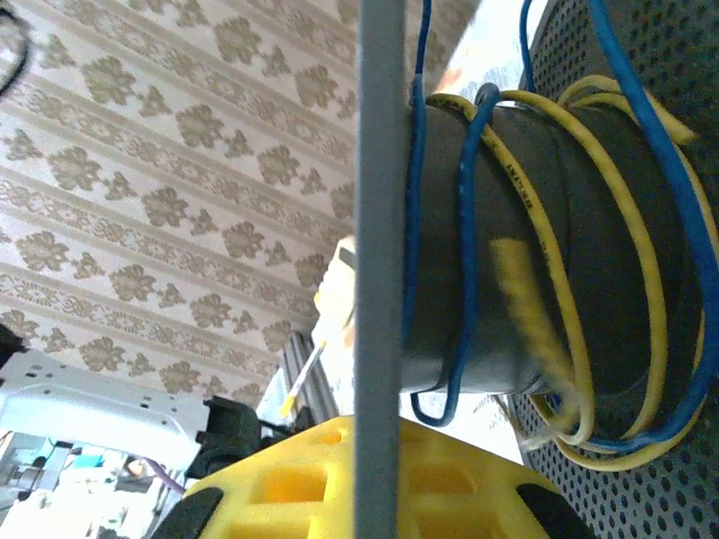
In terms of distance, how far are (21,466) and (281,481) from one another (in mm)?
1115

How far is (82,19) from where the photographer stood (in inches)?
23.84

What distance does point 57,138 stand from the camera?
0.641m

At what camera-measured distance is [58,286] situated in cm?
70.2

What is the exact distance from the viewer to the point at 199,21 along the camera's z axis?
25.28 inches

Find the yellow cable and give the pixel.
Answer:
(547,240)

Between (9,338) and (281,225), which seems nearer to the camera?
(9,338)

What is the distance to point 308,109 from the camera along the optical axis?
2.359ft

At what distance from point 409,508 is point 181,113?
2.398 ft

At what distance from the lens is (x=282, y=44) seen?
2.230 feet

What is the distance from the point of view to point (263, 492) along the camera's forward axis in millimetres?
65

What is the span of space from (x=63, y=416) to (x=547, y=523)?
483mm

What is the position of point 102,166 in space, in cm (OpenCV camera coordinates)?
(-39.9, -15.7, 66.7)

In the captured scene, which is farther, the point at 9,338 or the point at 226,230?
the point at 226,230

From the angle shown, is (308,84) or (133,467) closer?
(308,84)

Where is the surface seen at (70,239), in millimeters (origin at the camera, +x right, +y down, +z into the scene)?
(-462, -47, 686)

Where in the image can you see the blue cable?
(469, 168)

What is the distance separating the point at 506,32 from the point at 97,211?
0.645m

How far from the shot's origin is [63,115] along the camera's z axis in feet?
2.077
